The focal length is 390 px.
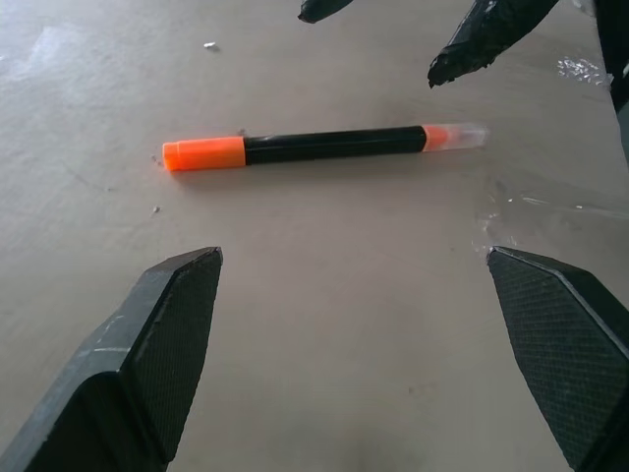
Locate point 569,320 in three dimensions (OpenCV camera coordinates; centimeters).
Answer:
(4.7, 1.5, 7.0)

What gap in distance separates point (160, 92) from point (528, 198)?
0.576 feet

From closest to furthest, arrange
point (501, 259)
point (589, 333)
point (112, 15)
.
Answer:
point (589, 333), point (501, 259), point (112, 15)

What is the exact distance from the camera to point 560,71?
9.10 inches

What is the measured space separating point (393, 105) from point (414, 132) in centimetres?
3.0

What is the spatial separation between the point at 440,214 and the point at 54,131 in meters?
0.17

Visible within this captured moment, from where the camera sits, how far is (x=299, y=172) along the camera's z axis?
16.5 cm

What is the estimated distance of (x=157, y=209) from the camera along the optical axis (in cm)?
14.6

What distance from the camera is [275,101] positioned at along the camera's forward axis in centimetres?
18.9

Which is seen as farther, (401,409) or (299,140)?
(299,140)

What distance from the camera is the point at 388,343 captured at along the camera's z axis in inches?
4.92

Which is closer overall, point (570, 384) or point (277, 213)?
point (570, 384)

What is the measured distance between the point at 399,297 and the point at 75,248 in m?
0.11

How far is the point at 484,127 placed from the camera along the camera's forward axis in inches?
7.42

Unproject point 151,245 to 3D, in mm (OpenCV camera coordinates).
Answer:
(-57, 3, 136)

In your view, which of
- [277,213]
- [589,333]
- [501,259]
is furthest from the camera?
[277,213]

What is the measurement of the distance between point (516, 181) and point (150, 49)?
19.3 cm

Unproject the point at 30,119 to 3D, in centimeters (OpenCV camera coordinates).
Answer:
(-12.2, -5.1, 16.4)

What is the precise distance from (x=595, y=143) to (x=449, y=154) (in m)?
0.08

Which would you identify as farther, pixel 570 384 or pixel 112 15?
pixel 112 15

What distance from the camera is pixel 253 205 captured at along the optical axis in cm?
15.2

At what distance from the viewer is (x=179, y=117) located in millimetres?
175

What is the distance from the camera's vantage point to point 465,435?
0.360 feet
